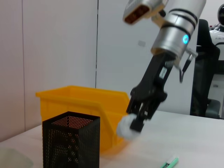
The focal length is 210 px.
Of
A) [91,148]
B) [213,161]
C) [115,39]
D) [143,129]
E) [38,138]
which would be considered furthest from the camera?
[115,39]

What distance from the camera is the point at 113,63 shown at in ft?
2.936

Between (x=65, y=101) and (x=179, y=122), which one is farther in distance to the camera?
(x=179, y=122)

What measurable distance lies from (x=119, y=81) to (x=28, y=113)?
40.9 cm

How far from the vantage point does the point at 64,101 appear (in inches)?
18.85

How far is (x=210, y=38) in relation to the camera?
4.607ft

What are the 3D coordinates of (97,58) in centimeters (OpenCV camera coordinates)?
(-5.3, -11.3, 91.7)

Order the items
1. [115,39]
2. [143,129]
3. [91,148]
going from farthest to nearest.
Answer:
1. [115,39]
2. [143,129]
3. [91,148]

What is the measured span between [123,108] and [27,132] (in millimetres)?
265

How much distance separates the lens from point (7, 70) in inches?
20.74

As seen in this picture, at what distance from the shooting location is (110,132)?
435 millimetres

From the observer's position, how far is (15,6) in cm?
52.8

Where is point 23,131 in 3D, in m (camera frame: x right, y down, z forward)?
(-0.237, 0.130, 0.595)

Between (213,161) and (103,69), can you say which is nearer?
(213,161)

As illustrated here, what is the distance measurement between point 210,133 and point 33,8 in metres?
0.604

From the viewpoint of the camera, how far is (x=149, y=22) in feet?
2.698

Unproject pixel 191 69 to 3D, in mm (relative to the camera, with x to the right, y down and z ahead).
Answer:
(302, -57, 796)

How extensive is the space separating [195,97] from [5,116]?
1.266 meters

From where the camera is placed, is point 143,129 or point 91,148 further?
point 143,129

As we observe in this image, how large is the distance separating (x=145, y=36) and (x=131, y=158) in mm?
521

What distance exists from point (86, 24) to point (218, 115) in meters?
0.801

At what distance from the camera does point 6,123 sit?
1.779 ft

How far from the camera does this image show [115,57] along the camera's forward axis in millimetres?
889
